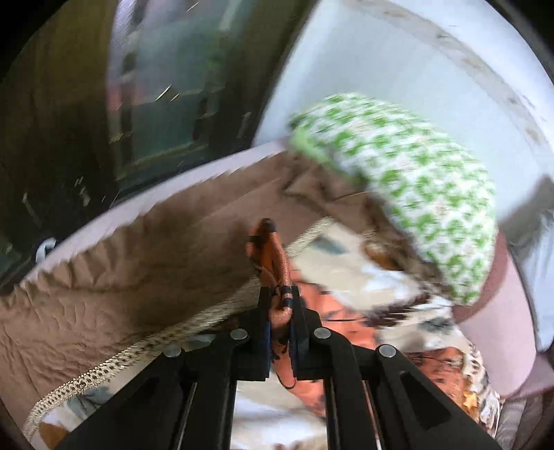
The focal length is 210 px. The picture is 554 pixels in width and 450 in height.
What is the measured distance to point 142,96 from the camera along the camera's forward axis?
1.204 feet

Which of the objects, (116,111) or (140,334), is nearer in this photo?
(140,334)

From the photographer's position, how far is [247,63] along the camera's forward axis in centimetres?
50.3

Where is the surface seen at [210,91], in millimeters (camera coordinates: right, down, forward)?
(-201, -448, 514)

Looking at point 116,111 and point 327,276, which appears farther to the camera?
point 116,111

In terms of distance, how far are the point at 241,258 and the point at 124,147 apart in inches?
20.09

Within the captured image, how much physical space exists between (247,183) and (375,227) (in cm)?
20.3

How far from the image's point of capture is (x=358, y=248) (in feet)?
1.018

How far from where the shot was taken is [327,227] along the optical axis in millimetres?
310

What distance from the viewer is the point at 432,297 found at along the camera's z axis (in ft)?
0.999

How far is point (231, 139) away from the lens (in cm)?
75.6

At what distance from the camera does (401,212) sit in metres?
0.303

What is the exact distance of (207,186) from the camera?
251mm

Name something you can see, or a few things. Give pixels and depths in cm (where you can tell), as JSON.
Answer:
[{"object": "dark cabinet", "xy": [69, 104]}, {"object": "brown fringed cloth", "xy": [121, 277], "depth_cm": 16.2}]

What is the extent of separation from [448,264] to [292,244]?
29.0 centimetres

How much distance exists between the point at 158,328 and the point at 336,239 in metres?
0.256

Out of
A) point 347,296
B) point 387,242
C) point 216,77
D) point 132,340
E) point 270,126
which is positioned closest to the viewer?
point 132,340

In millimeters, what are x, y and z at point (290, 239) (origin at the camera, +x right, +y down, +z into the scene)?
(18, 1, 276)
